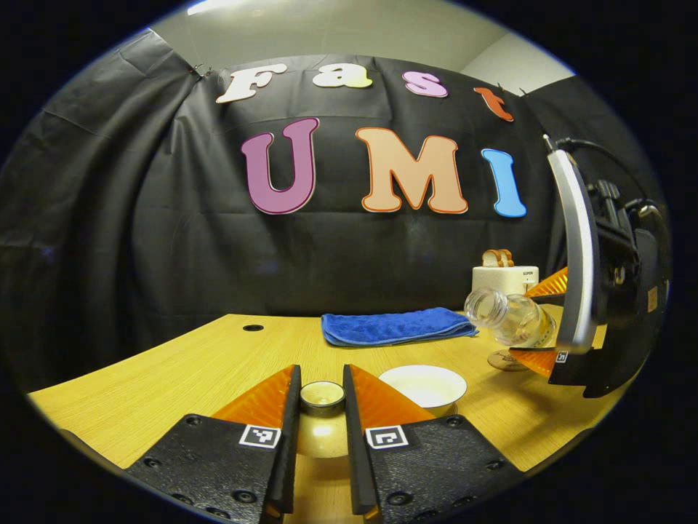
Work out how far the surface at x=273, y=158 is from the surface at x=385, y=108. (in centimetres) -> Looks like 43.6 centimetres.
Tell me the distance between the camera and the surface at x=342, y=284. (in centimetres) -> 66.0 centimetres from the camera.
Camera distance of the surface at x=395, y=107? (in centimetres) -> 63.5 centimetres or so.
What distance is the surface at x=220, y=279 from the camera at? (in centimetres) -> Estimated at 64.1 centimetres.
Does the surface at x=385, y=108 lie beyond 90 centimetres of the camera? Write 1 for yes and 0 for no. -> 0
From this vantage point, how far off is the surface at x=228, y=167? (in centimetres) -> About 63.1 centimetres from the camera.
